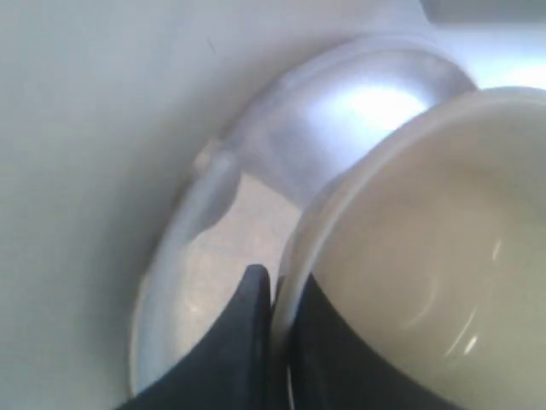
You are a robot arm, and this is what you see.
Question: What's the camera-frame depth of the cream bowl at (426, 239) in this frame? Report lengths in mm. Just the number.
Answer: 156

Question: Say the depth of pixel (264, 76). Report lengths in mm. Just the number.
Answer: 168

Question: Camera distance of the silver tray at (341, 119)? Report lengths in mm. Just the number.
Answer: 178

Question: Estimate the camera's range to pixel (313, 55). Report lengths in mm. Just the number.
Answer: 182

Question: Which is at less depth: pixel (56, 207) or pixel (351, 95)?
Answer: pixel (56, 207)

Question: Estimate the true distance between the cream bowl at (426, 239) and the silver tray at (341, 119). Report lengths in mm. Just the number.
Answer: 60

